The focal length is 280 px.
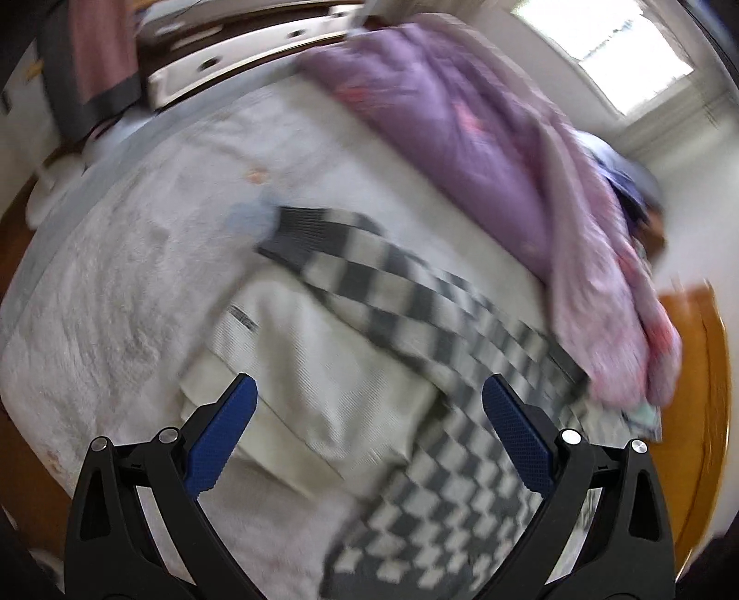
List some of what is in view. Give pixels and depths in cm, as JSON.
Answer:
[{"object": "white garment", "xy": [295, 364], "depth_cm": 30.7}]

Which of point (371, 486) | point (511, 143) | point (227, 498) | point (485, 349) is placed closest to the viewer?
point (227, 498)

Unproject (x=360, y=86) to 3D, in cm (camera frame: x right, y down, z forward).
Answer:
(-2.2, -46.0, 48.9)

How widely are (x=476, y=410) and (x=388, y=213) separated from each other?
0.373 m

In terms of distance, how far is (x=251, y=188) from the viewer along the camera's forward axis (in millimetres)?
397

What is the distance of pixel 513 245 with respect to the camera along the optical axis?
547mm

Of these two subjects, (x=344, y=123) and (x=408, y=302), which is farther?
(x=344, y=123)

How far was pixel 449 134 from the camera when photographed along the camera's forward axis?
482mm

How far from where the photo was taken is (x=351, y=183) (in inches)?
18.43

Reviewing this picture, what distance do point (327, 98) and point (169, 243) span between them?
17.88 inches

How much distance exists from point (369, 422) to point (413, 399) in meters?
0.070

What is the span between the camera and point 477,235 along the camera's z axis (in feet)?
1.808

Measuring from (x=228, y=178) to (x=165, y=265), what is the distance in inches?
6.78

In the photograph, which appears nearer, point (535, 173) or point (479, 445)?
point (479, 445)

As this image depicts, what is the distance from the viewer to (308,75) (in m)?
0.506

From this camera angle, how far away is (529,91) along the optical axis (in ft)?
2.284

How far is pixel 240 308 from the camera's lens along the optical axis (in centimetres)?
32.2

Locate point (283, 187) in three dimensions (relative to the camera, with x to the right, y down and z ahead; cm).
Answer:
(-14.1, -17.8, 41.7)
